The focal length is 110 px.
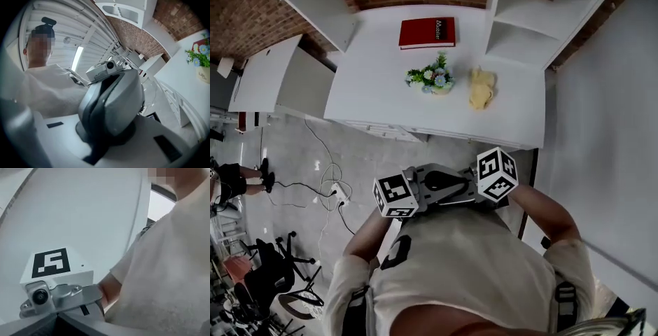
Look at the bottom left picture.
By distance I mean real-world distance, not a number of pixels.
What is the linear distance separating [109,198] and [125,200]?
137mm

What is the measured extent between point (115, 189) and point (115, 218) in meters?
0.304

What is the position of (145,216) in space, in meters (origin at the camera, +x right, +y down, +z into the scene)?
(0.341, -0.289, 0.949)

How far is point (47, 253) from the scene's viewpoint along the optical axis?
5.81 inches

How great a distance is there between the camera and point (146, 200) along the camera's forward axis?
1.003 metres

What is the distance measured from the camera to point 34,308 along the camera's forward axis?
0.088 metres

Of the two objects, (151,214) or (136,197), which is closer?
(136,197)

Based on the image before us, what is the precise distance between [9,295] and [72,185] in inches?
42.60

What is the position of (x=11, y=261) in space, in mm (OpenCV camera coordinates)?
(-679, 68, 609)

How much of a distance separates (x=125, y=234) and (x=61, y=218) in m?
0.503

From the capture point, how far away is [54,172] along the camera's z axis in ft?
2.941

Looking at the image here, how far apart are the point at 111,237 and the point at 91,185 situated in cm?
50.5

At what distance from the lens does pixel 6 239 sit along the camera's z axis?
0.635 meters

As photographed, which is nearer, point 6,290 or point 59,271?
point 59,271

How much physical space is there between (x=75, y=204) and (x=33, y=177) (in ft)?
1.946

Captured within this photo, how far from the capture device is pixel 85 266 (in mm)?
130

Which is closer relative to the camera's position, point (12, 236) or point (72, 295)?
point (72, 295)

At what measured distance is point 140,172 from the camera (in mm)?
1106

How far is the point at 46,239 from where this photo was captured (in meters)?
0.719

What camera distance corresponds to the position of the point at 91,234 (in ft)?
2.652

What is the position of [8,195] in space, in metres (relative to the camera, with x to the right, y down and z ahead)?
(-0.497, -0.349, 0.416)

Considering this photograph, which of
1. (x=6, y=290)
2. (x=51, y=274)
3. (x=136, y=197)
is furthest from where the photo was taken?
(x=136, y=197)

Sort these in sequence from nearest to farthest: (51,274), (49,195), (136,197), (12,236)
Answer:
(51,274) → (12,236) → (49,195) → (136,197)
